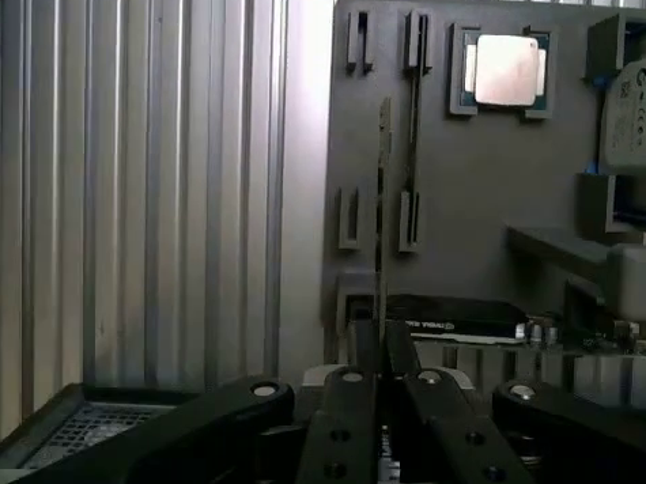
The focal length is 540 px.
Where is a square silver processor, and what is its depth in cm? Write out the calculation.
Position in the image: (502, 70)
Opposite edges: (465, 70), (540, 70)
Span in the image = 540 − 465 = 75 px
Actual span ≈ 4.6 cm
Depth = focal length × actual span / span in the image = 540 × 4.6 / 75 = 33.1 cm
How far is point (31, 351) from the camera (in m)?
0.345
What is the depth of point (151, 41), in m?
0.346
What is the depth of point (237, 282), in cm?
34.7
